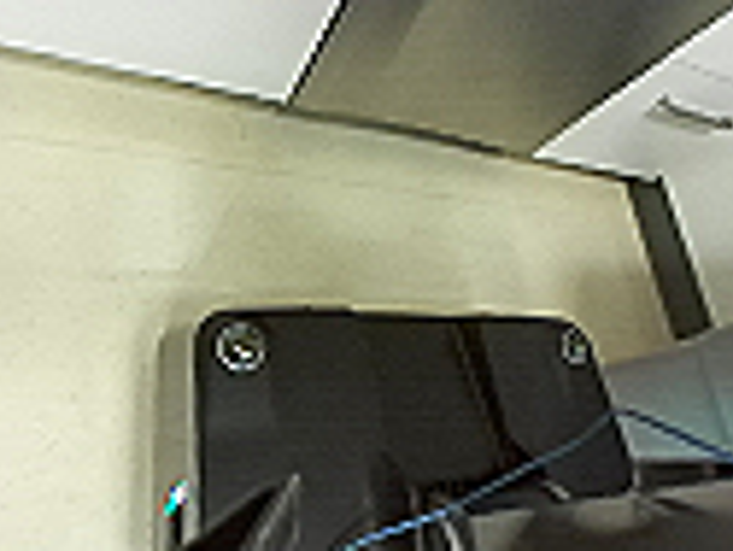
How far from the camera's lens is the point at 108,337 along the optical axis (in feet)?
2.671

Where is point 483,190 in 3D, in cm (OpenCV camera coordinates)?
(28.7, -20.8, 130.0)

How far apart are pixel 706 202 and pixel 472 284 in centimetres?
71.4

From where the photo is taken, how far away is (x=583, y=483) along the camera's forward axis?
756 mm

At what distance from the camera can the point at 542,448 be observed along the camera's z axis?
0.740m

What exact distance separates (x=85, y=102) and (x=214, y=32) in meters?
0.274

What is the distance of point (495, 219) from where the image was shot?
128.4 centimetres

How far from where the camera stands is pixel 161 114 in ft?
3.200

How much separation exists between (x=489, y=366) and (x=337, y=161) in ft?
1.865

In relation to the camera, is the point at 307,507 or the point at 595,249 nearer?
the point at 307,507

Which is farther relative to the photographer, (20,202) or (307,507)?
(20,202)

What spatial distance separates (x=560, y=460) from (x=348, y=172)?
0.683m

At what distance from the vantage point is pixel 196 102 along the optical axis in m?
1.019

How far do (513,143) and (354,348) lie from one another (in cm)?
76.6

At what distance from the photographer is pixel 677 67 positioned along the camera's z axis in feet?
3.377

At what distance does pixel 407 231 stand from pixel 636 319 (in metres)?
0.712

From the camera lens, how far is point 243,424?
57.7cm

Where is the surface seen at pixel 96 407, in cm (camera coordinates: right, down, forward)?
(-39.4, 19.3, 77.9)

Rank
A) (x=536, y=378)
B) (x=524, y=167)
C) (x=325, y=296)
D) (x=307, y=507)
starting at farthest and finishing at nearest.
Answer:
(x=524, y=167), (x=325, y=296), (x=536, y=378), (x=307, y=507)

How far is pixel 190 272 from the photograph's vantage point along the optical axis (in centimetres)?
89.9

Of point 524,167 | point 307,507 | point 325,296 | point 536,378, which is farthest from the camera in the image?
point 524,167

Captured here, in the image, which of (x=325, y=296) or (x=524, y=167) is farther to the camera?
(x=524, y=167)

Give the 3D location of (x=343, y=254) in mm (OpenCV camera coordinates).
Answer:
(-46, -40, 1048)
